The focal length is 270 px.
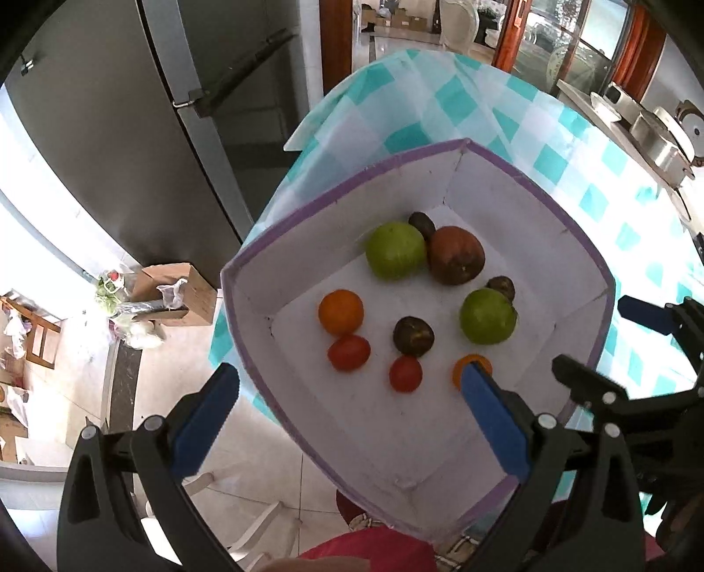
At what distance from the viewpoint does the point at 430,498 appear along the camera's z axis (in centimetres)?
17.7

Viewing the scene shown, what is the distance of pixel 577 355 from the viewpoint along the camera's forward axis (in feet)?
0.59

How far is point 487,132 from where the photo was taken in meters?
0.30

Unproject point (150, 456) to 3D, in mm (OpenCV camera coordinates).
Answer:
(-54, 45, 48)

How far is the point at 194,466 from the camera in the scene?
0.06 meters

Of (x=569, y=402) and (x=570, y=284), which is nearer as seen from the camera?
(x=569, y=402)

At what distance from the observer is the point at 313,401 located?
24.5cm

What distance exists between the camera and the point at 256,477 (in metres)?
0.76

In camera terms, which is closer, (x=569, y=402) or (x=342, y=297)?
(x=569, y=402)

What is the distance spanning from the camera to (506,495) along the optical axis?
4.69 inches

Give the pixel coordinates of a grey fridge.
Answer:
(132, 132)

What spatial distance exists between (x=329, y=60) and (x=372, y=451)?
4.046 ft

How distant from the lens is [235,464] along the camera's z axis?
2.535 feet

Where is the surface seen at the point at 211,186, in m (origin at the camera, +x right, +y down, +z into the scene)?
(-0.312, -0.232, 0.521)

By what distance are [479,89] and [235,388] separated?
0.53m

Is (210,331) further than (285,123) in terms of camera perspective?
Yes

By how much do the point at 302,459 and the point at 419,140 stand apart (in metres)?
0.95

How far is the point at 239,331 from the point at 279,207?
0.510 ft
